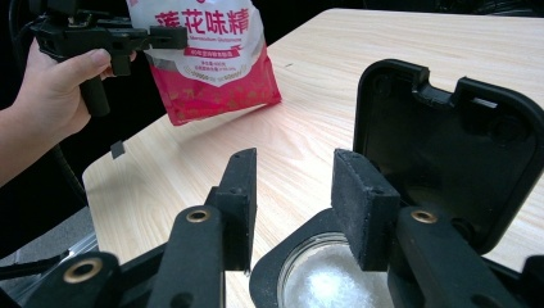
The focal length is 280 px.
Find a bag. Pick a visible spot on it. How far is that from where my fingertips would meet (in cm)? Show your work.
Where the fingertips would meet: at (293, 175), depth ≈ 11.2 cm
Bag: at (214, 78), depth ≈ 35.0 cm
Forward = object depth − fingertip depth = 35.0 − 11.2 = 23.8 cm
Right of the fingertips ≈ -7.9 cm
Down from the fingertips ≈ -10.4 cm
Distance = √(forward² + right² + down²) = √(23.8² + (-7.9)² + (-10.4)²) = 27.1 cm
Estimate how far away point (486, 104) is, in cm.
8.7
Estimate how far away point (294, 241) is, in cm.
15.6
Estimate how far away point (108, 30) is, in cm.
27.0
